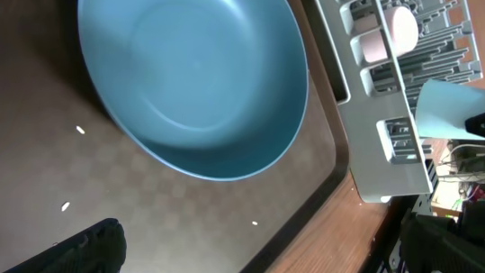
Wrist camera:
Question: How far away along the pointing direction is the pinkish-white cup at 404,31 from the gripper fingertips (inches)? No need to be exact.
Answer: 12 inches along the approach axis.

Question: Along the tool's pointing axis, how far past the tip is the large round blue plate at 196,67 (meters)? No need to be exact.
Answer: Something like 0.19 meters.

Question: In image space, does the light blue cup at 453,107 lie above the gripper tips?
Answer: Yes.

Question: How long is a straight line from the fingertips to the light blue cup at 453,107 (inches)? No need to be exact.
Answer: About 14 inches from the light blue cup at 453,107.

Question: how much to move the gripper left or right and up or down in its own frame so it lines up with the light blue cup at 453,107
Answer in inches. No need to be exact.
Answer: To center the light blue cup at 453,107 on the tool axis, the gripper moves 9 inches to the right and 2 inches down.

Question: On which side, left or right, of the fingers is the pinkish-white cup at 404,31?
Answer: It's right for the pinkish-white cup at 404,31.

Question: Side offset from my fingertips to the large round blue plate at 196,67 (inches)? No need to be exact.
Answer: From here, 2 inches to the left.

